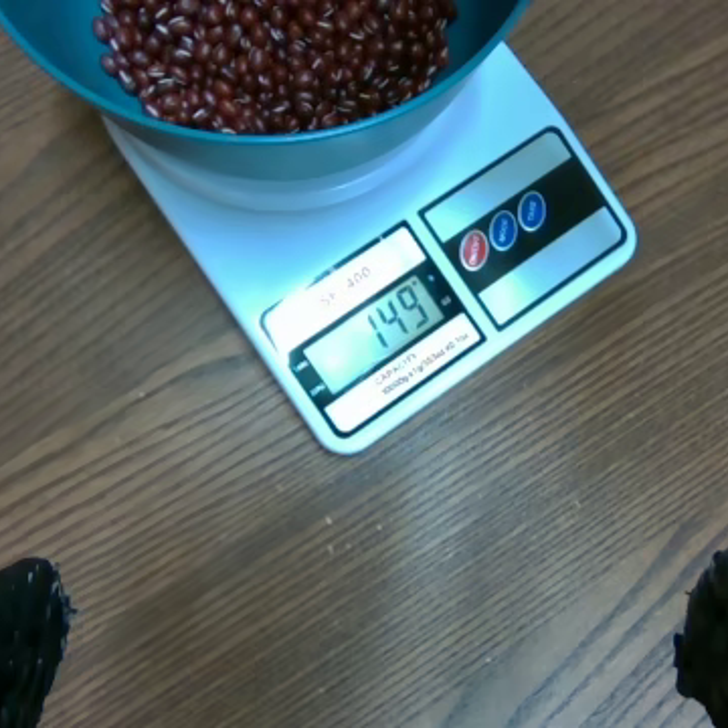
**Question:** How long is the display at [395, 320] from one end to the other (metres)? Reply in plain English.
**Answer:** At its longest, the display at [395, 320] measures roughly 0.052 m.

